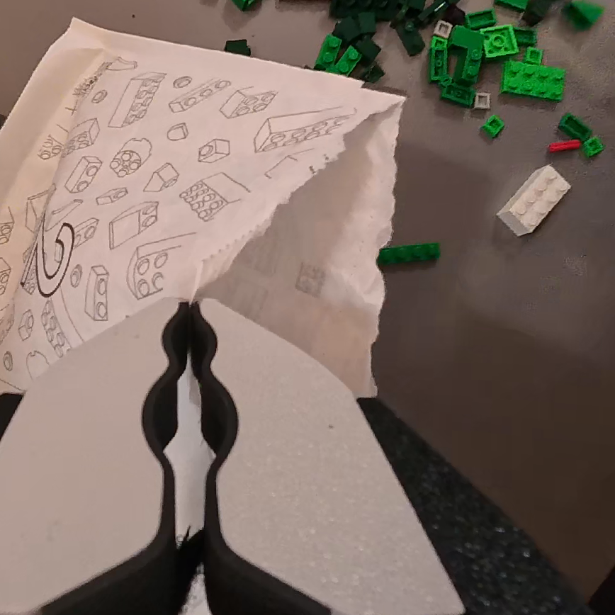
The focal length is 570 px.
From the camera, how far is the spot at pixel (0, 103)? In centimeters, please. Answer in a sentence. From the lens, the spot at pixel (0, 103) is about 24.8 centimeters away.
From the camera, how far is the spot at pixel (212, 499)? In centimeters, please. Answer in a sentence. The distance between the lens and the spot at pixel (212, 499) is 7.5 centimeters.
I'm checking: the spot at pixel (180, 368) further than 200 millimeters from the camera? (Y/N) N
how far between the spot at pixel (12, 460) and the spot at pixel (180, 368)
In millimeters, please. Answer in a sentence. The distance of the spot at pixel (12, 460) from the spot at pixel (180, 368) is about 47 millimeters.
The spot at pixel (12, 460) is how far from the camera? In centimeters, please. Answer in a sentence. From the viewpoint of this photo, the spot at pixel (12, 460) is 7.4 centimeters away.
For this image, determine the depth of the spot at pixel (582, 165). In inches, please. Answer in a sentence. Relative to the camera, the spot at pixel (582, 165) sits at a depth of 13.4 inches.
